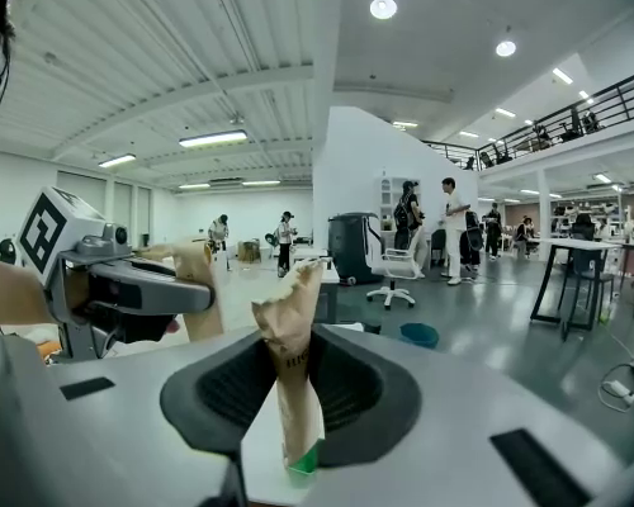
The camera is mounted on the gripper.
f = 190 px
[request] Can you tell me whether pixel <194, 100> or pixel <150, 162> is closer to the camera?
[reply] Pixel <194, 100>.
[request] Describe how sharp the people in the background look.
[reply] The people in the background look somewhat blurry and lack fine detail.
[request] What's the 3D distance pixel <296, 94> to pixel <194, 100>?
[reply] 4.4 ft.
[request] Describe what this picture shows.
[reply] A wide-angle view from a gripper shows its black fingers holding a crumpled brown paper item, with another gripper device at the left and people standing around a large white workspace with a mezzanine.
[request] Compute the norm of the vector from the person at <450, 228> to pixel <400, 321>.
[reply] 7.0 ft.
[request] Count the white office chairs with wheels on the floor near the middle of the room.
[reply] There is one white office chair with wheels.
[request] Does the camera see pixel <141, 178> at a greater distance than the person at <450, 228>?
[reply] Yes.
